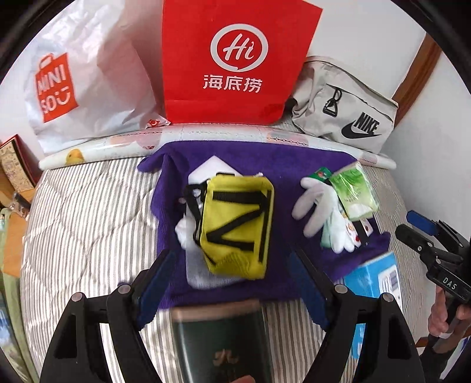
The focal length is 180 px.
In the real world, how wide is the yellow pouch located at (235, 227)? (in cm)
7.8cm
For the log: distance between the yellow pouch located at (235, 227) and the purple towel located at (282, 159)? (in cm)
16.2cm
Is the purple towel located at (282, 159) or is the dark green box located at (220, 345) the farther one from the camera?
the purple towel
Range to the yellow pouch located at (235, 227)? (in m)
0.179m
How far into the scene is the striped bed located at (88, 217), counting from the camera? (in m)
0.198m
